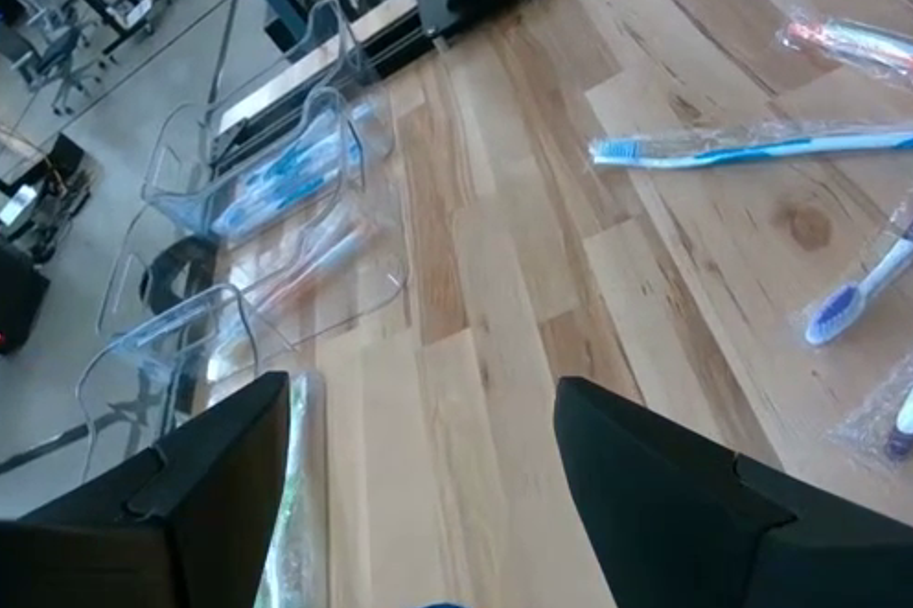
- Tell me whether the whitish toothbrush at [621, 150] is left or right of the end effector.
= right
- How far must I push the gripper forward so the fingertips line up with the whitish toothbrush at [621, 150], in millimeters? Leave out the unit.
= 333
